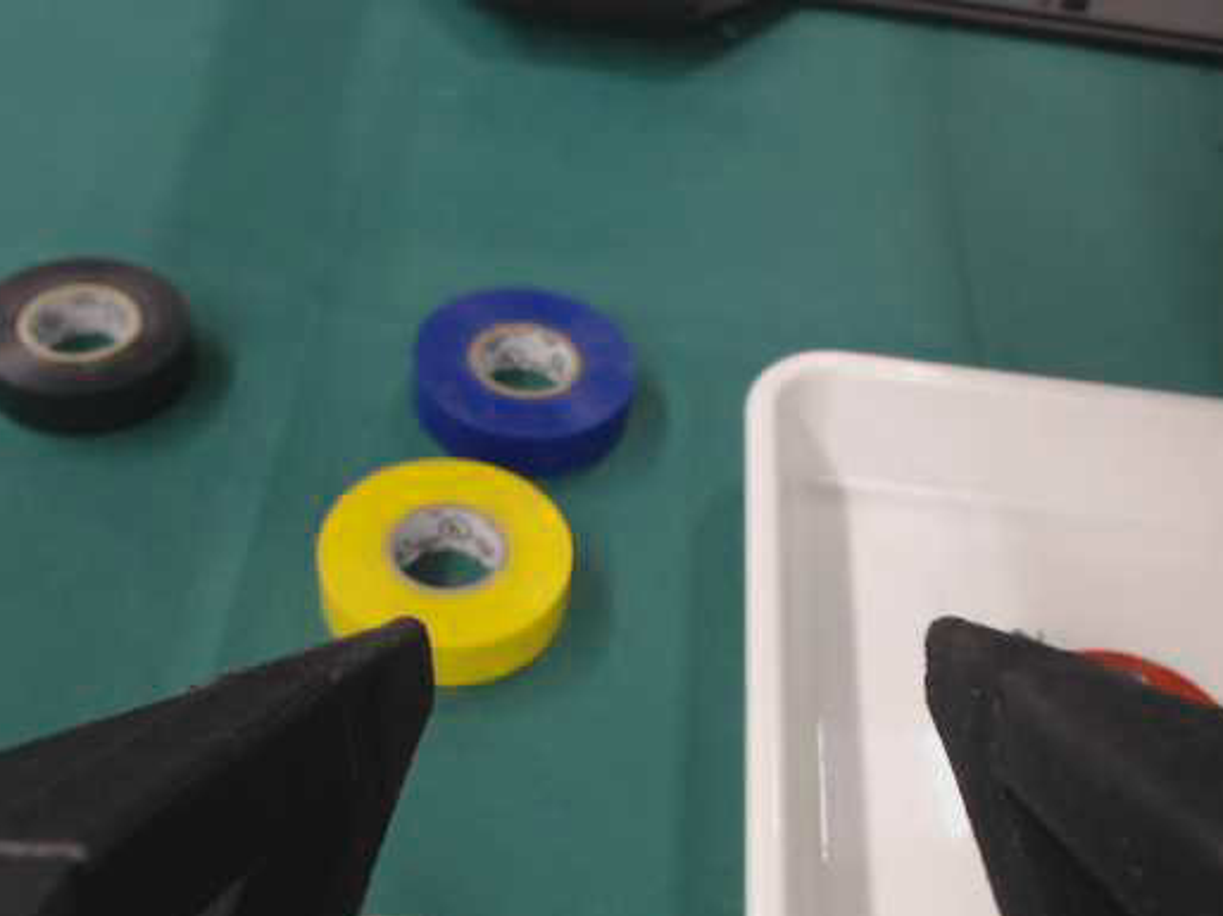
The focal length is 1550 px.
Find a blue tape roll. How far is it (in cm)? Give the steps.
Pixel: (524, 369)
Edge pixels: (417, 383), (634, 383)
Span in the image = 634 - 417 = 217 px
Actual span ~ 6.9 cm
Depth = focal length * actual span / span in the image = 1550 * 6.9 / 217 = 49.3 cm
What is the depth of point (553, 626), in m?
0.447
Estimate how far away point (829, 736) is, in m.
0.445
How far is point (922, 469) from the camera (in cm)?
51.1
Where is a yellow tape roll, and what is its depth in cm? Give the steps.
Pixel: (419, 517)
Edge pixels: (333, 509), (560, 620)
Span in the image = sqrt((560 - 333)**2 + (620 - 509)**2) = 253 px
Actual span ~ 7.3 cm
Depth = focal length * actual span / span in the image = 1550 * 7.3 / 253 = 44.7 cm
